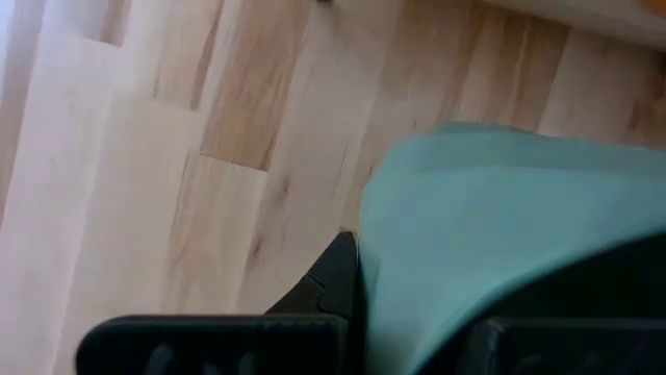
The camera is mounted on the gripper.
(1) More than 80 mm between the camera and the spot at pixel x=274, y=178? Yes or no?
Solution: yes
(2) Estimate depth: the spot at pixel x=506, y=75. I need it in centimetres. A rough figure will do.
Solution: 17 cm
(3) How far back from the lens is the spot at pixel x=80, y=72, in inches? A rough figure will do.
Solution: 7 in
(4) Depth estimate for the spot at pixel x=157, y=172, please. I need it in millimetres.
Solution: 179 mm
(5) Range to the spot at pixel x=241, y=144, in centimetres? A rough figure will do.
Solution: 18 cm
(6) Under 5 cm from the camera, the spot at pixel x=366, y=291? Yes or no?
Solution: no
